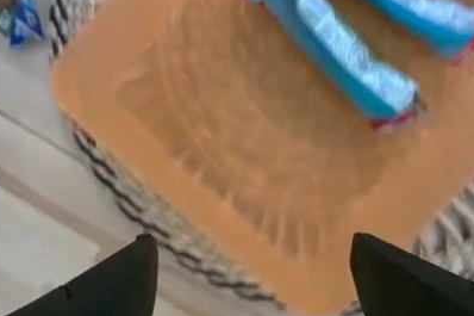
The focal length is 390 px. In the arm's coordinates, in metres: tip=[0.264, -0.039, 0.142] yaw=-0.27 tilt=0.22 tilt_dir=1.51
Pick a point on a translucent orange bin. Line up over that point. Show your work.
Translucent orange bin: pixel (242, 155)
Where the gripper would land: (254, 182)
Offset right in the image: about -0.008 m
Offset up in the image: about 0.017 m
Image right, in the arm's axes = (cos(yaw), sin(yaw)) = (cos(-0.27), sin(-0.27)) = (0.964, -0.267)
Image up, in the arm's axes = (-sin(yaw), cos(yaw)) = (0.267, 0.964)
Move = offset right * image right + offset up * image up = -0.008 * (0.964, -0.267) + 0.017 * (0.267, 0.964) = (-0.003, 0.019) m
Goal = tip + move = (0.264, -0.039) + (-0.003, 0.019) = (0.261, -0.020) m
Distance to move = sqrt((-0.003)^2 + 0.019^2) = 0.019 m
Lined up before moving (within 0.02 m)? 0.019 < 0.02, so yes
